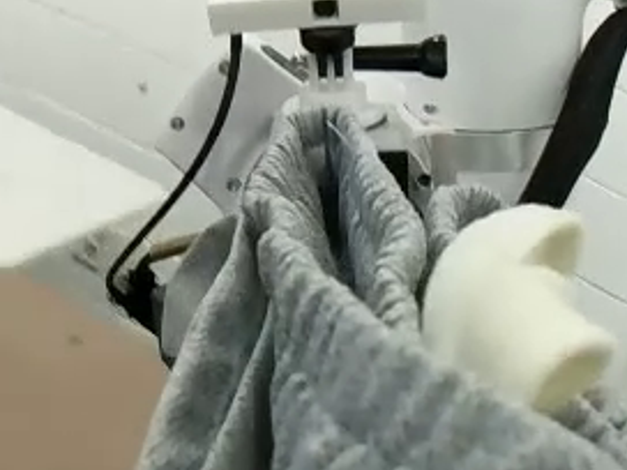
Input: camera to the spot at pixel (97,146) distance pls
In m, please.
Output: Approx. 1.753 m.
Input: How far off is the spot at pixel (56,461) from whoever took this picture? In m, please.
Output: Approx. 0.583 m.
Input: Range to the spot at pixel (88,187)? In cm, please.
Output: Approx. 119.3 cm.
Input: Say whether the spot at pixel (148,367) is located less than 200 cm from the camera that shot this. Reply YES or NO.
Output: YES.
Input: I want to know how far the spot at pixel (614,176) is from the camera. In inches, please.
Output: Approx. 66.2 in.
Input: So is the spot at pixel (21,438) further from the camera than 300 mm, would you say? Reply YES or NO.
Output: YES.
